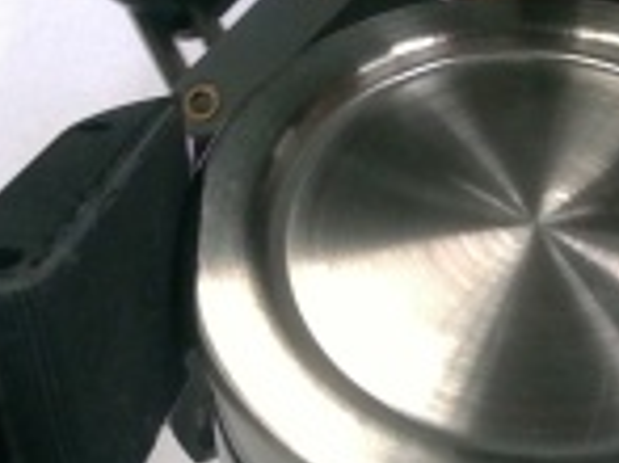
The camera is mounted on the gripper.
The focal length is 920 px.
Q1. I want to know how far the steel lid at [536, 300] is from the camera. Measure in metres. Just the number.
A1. 0.084

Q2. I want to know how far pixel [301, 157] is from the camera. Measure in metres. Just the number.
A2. 0.097

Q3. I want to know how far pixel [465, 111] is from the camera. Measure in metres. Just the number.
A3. 0.098

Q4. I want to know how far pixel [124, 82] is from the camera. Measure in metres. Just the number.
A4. 0.330

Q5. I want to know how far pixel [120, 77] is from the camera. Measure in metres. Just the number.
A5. 0.331

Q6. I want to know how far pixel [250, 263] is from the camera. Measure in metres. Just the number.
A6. 0.090

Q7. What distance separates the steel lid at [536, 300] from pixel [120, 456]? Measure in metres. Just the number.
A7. 0.040

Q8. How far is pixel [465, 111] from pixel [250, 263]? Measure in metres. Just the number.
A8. 0.028

